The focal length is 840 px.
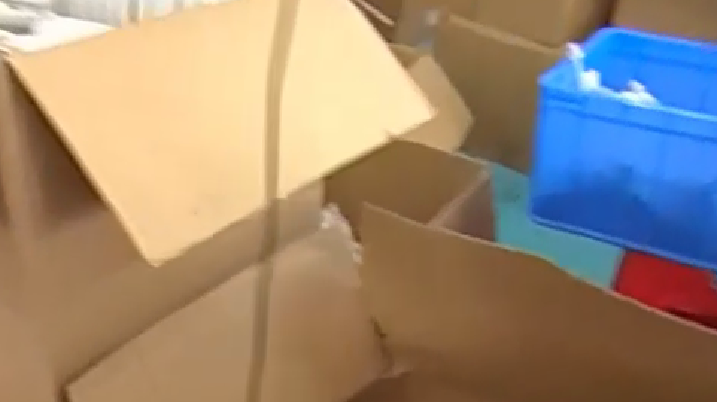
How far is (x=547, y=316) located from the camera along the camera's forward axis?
1.057 meters

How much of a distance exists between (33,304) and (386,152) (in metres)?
0.851

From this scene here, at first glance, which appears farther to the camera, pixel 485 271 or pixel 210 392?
pixel 485 271

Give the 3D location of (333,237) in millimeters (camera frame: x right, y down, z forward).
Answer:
(-31, 46, 1064)

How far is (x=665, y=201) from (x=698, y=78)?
368mm

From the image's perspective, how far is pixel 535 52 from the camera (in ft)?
8.688

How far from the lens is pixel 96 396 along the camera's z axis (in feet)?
2.972

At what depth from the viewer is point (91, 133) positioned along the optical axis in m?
0.701

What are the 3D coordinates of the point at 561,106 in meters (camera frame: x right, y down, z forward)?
(0.300, -0.140, 1.229)

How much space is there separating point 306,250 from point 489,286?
0.236 meters

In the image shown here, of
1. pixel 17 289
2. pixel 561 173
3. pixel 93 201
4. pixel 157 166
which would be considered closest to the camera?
pixel 157 166

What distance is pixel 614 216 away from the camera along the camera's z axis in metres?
1.268

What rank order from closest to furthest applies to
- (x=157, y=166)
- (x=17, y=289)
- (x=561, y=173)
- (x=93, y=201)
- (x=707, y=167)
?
1. (x=157, y=166)
2. (x=93, y=201)
3. (x=17, y=289)
4. (x=707, y=167)
5. (x=561, y=173)

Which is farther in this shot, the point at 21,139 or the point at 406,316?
the point at 406,316

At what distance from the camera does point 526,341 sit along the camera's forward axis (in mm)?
1098

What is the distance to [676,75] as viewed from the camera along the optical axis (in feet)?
4.845

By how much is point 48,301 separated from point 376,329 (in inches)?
17.61

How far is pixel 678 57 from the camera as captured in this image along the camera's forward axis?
147.4cm

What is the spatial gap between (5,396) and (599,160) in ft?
2.773

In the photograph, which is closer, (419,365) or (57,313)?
(57,313)

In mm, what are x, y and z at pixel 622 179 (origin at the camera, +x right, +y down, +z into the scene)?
(390, -32, 1225)

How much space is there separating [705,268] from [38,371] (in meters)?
0.919

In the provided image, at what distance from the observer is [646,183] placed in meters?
1.211
